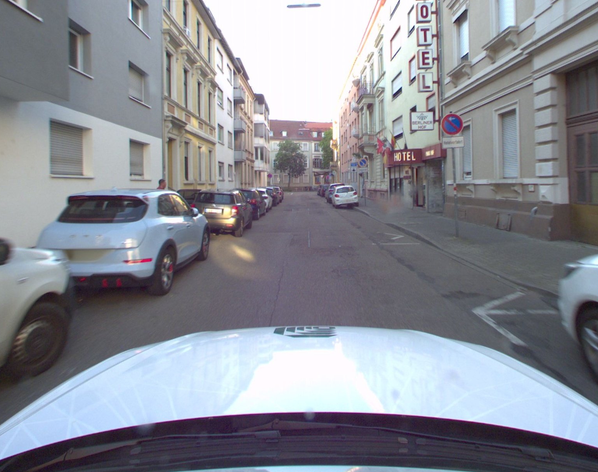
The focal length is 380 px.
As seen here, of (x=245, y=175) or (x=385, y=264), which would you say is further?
(x=245, y=175)

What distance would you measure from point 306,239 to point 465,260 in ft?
14.8

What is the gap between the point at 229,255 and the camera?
8.62 meters

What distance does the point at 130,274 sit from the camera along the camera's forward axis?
5253mm

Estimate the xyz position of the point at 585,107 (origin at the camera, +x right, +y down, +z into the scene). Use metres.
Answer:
(6.29, -2.78, 7.94)

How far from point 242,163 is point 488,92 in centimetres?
2777

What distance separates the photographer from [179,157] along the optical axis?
57.7 feet

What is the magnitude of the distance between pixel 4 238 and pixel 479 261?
744 cm

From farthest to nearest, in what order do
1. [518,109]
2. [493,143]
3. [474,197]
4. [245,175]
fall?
[245,175] > [474,197] > [493,143] > [518,109]

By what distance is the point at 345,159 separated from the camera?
51.7m

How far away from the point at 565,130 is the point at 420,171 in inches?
474

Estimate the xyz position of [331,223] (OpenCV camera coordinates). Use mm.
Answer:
(1357, -555, 15630)

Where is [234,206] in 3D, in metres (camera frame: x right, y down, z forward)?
(-2.02, -0.92, 11.85)

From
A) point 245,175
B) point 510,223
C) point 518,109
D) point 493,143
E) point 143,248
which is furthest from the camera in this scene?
point 245,175

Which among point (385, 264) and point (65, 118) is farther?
point (65, 118)

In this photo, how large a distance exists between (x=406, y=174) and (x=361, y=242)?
12.6m

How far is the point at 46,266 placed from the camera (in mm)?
3349

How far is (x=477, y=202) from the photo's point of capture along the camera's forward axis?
1286cm

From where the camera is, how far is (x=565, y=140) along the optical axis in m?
8.51

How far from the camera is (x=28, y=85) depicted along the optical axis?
631cm

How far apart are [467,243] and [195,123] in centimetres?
1596

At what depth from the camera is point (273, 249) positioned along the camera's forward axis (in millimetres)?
9340

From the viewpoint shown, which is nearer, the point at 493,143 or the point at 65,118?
the point at 65,118
